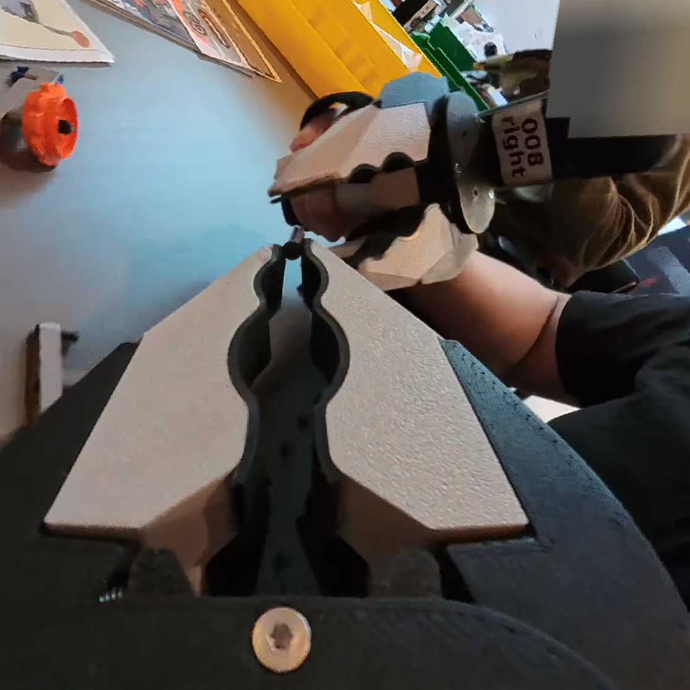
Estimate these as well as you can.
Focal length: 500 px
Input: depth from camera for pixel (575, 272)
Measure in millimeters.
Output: Approximately 1082 mm
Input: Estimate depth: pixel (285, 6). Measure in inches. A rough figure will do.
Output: Approximately 21 in
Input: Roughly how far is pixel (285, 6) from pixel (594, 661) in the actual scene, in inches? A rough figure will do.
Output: Approximately 26 in
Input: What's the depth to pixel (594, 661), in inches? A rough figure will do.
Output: Approximately 2 in
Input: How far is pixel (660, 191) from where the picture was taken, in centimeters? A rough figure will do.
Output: Approximately 102 cm
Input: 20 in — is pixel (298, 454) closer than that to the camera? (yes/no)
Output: Yes
